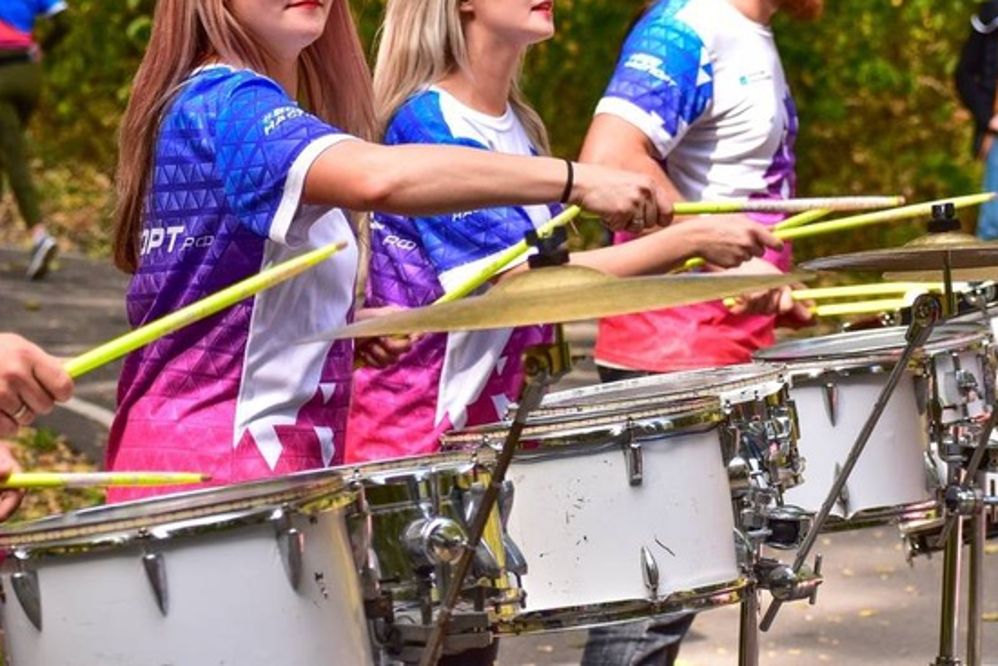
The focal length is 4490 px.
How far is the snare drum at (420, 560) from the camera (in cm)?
645.6
